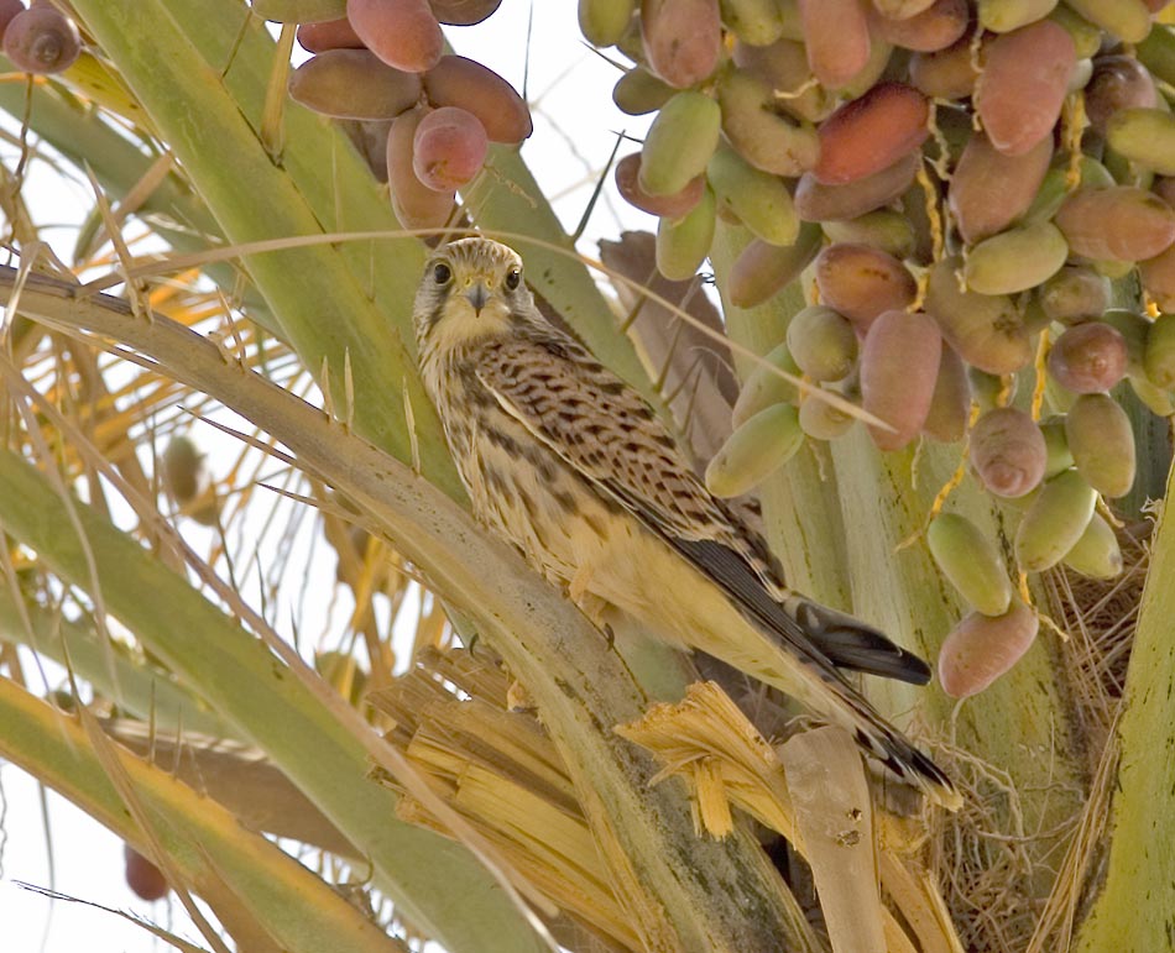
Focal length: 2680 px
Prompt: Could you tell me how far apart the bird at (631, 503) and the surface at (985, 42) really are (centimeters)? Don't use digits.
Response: Forty-four centimetres.

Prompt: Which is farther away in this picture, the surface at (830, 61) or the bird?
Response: The bird.

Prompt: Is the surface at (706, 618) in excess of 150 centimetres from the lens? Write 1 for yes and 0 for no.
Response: 0

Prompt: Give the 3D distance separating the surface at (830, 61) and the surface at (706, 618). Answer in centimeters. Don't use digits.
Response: Forty centimetres.

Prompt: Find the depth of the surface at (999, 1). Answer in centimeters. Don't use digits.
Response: Sixty-seven centimetres.

